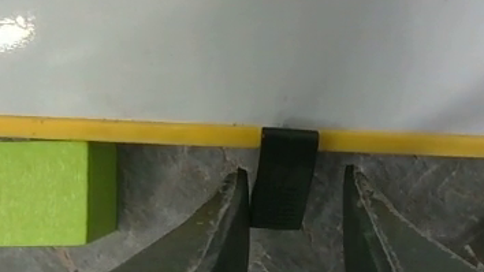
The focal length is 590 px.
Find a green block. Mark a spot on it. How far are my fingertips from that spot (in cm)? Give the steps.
Where the fingertips would meet: at (296, 184), depth ≈ 15.0 cm
Green block: at (51, 178), depth ≈ 14.0 cm
Ahead = object depth - fingertip depth = 14.0 - 15.0 = -1.0 cm
Right of the fingertips ≈ -5.8 cm
Down from the fingertips ≈ -0.2 cm
Straight-line distance = √(ahead² + right² + down²) = √((-1.0)² + (-5.8)² + (-0.2)²) = 5.9 cm
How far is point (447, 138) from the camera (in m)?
0.139
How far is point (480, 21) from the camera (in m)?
0.124
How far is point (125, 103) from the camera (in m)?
0.135
